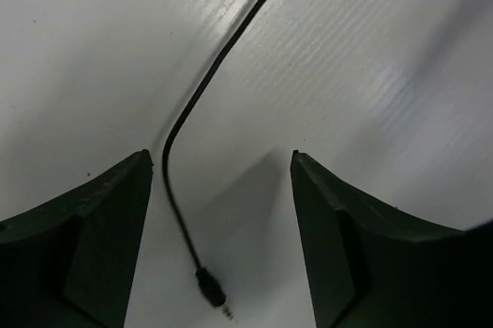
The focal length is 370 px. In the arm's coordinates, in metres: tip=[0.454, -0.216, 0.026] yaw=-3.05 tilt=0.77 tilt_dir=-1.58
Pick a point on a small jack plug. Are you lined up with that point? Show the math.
Small jack plug: at (209, 286)
Where the gripper would land if lowered vertically: (218, 154)
Offset right in the image ≈ -0.005 m
Offset up in the image ≈ -0.064 m
Image right, in the arm's axes = (cos(yaw), sin(yaw)) = (cos(-3.05), sin(-3.05)) = (-0.996, -0.091)
Image up, in the arm's axes = (-sin(yaw), cos(yaw)) = (0.091, -0.996)
Move = offset right × image right + offset up × image up = -0.005 × (-0.996, -0.091) + (-0.064) × (0.091, -0.996) = (-0.001, 0.064) m
Target = tip + move = (0.454, -0.216) + (-0.001, 0.064) = (0.453, -0.152) m
Distance to move = √((-0.001)² + 0.064²) = 0.064 m
Lined up (within 0.02 m)? 0.064 ≥ 0.02, so no
